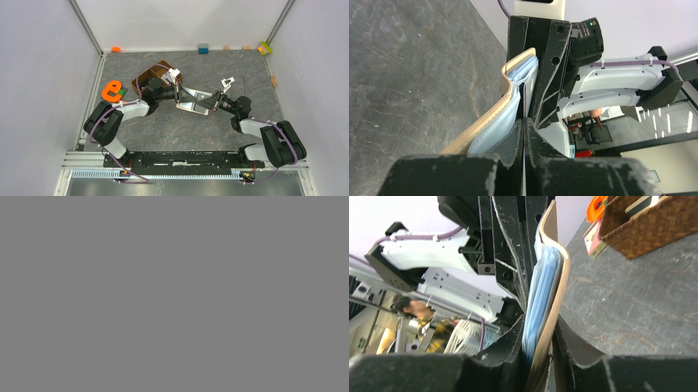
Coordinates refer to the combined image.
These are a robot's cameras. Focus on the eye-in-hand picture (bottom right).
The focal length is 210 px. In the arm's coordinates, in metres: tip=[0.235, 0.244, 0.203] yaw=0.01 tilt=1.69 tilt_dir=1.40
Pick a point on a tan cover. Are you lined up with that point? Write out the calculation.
Tan cover: pixel (556, 304)
Going straight down, the gripper lands at: (694, 389)
Gap right in the picture ≈ 0.040 m (as if seen from straight overhead; perspective puts the point's pixel left of the landing spot)
Gap up in the picture ≈ -0.035 m (as if seen from straight overhead; perspective puts the point's pixel above the landing spot)
Picture right, in the arm's axes = (cos(yaw), sin(yaw)) = (cos(0.01), sin(0.01)) = (1.000, 0.010)
Picture up, in the arm's axes = (-sin(yaw), cos(yaw)) = (-0.010, 1.000)
Move = gap right · picture right + gap up · picture up = 0.040 · (1.000, 0.010) + (-0.035) · (-0.010, 1.000) = (0.040, -0.035) m
Goal = tip + move = (0.235, 0.244) + (0.040, -0.035) = (0.275, 0.209) m
Distance to move = √(0.040² + (-0.035)²) = 0.053 m
Lined up (within 0.02 m)? 0.053 ≥ 0.02, so no
